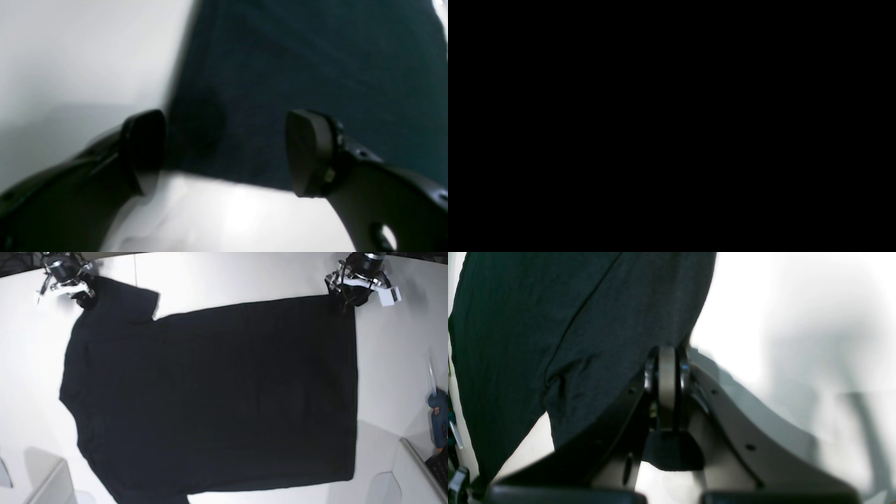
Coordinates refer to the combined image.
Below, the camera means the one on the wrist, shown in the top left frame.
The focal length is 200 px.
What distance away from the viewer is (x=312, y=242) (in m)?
0.170

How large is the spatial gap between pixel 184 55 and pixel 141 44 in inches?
1.03

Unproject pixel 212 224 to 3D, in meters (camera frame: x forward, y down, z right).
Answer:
(0.134, 0.065, -0.008)

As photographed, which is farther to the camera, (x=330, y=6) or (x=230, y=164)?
(x=330, y=6)

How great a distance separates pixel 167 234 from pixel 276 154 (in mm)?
97

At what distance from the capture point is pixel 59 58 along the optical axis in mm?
100

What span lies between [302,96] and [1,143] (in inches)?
7.42

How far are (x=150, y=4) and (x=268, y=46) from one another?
96mm

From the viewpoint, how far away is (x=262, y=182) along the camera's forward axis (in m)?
0.155

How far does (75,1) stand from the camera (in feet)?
0.347

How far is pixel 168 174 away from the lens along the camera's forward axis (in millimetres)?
126

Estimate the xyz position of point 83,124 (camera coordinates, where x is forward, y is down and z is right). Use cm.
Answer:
(10.2, -0.1, -7.0)

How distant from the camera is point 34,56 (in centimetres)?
9.7

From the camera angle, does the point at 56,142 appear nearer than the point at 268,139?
Yes

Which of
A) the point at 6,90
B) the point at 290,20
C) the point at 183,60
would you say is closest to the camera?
the point at 6,90

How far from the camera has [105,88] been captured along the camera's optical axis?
108mm

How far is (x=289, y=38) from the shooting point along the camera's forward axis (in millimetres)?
185
